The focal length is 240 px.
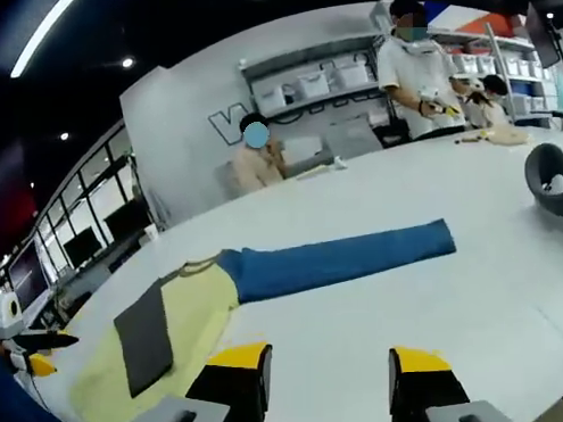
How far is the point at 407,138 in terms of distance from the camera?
209.5cm

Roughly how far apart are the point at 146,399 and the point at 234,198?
5.294 ft

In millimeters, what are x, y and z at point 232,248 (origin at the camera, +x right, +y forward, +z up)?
(-118, 568, -87)

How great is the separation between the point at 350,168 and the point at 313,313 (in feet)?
2.565

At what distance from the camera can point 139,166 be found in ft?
8.806

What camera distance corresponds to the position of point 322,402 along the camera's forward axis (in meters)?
0.144

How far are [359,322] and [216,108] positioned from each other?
2.931m

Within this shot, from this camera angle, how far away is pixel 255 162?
173.7 centimetres

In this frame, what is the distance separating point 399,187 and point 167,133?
2894mm

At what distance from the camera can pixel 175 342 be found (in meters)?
0.286

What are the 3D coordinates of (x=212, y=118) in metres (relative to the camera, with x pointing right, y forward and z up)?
(-0.862, 2.713, 1.120)

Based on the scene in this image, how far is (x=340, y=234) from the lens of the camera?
414 millimetres

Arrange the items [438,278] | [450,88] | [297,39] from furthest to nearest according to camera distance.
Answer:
[297,39] > [450,88] > [438,278]

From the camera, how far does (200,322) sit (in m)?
0.314

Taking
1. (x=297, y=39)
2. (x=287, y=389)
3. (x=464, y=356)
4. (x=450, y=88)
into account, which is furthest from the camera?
(x=297, y=39)

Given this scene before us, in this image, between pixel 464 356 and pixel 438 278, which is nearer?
pixel 464 356

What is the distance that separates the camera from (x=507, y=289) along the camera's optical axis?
0.149 metres

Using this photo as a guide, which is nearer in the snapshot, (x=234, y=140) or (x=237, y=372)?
(x=237, y=372)

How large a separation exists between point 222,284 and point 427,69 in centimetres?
141.3

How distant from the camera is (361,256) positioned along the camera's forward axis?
31.9cm

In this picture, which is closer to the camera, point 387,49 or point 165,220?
point 387,49

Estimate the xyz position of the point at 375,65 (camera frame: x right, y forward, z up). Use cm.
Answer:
(103.1, 236.7, 179.0)

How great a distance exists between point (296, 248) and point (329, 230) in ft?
0.251
